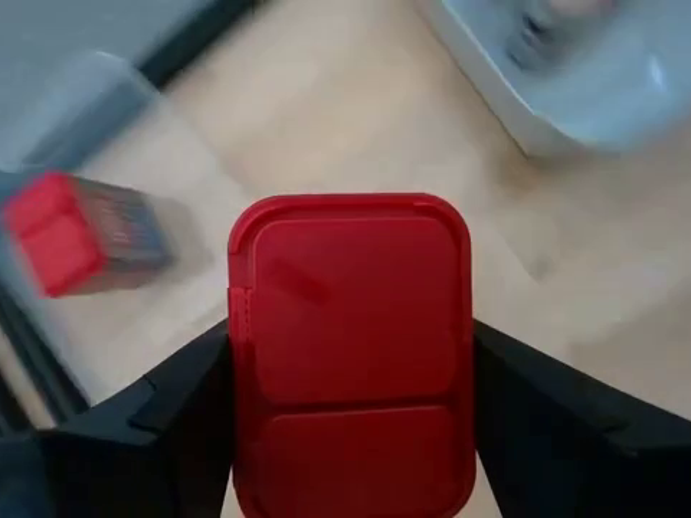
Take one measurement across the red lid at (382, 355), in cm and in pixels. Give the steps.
Physical size ≈ 4.5 cm
Edge pixels: (236, 359), (472, 354)
Size in the image = √((472 − 236)² + (359 − 354)²) = 236 px
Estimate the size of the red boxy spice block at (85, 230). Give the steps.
Physical size ≈ 7.8 cm
Edge pixels: (52, 171), (117, 286)
Size in the image = √((117 − 52)² + (286 − 171)²) = 132 px
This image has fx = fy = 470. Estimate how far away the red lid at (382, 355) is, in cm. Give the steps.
Depth = focal length × physical size ÷ size in the image = 470 × 4.5 ÷ 236 = 9.0 cm
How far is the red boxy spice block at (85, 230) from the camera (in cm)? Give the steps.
Depth = focal length × physical size ÷ size in the image = 470 × 7.8 ÷ 132 = 27.8 cm
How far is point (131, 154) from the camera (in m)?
0.342
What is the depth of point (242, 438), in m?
0.087
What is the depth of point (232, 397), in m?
0.089
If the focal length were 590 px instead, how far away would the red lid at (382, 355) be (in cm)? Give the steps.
Depth = focal length × physical size ÷ size in the image = 590 × 4.5 ÷ 236 = 11.2 cm
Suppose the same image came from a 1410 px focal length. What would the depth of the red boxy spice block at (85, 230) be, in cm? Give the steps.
Depth = focal length × physical size ÷ size in the image = 1410 × 7.8 ÷ 132 = 83.3 cm
